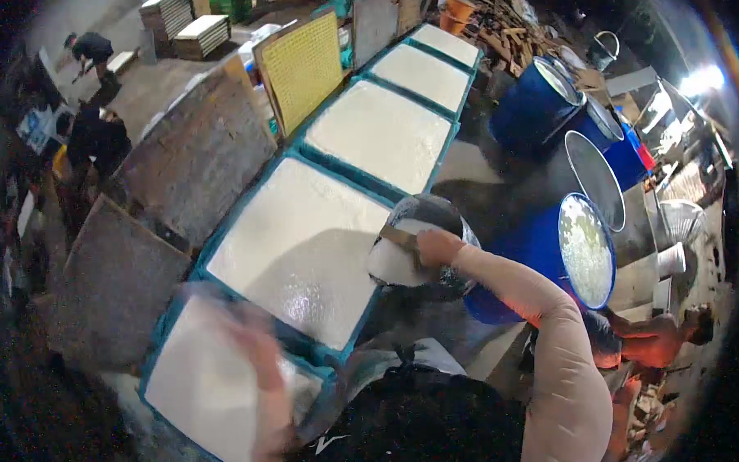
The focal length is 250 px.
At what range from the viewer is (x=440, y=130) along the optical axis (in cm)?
98.1

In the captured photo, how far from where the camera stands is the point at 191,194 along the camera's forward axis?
1.900ft

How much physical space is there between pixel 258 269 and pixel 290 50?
0.730 metres

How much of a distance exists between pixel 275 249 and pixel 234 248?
137 mm

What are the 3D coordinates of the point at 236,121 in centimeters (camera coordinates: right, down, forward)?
(-39.5, -32.6, 62.4)

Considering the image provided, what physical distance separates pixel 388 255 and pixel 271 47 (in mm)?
734

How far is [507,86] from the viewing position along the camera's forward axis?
1842 mm

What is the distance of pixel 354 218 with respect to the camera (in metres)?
0.782

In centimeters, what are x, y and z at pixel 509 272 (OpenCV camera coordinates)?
(24.5, 7.3, 38.6)

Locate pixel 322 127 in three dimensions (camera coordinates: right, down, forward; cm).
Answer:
(-17.5, -39.2, 88.8)

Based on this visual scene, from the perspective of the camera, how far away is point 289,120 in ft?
2.797

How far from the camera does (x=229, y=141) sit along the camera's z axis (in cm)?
63.2

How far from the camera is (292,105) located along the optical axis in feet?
2.676

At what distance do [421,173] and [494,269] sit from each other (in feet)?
1.853

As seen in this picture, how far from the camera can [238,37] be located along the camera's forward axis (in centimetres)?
205.4

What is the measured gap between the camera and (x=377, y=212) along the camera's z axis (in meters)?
0.789
